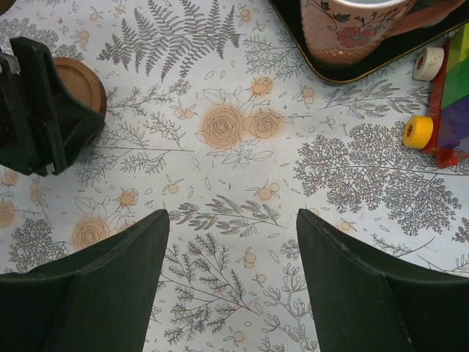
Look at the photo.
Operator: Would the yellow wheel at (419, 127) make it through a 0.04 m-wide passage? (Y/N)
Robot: Y
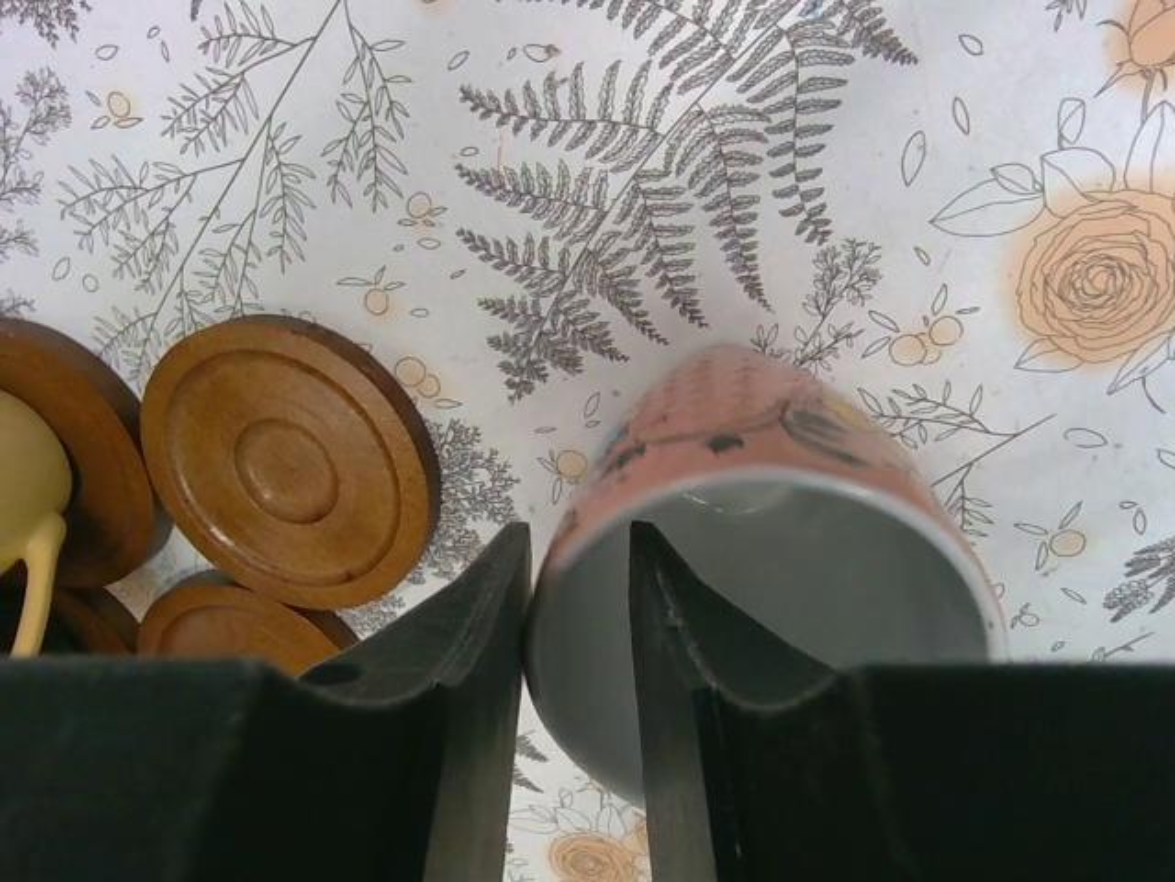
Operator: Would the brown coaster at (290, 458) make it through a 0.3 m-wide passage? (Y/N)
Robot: Y
